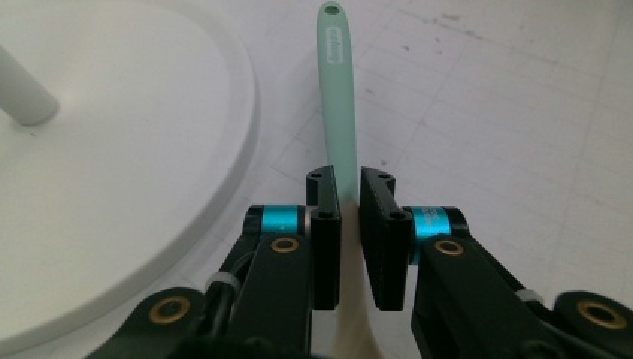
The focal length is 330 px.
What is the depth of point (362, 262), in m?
0.100
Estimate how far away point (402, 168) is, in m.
0.149
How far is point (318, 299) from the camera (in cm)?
8.1
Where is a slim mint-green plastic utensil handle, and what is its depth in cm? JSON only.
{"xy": [333, 27], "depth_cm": 14.2}
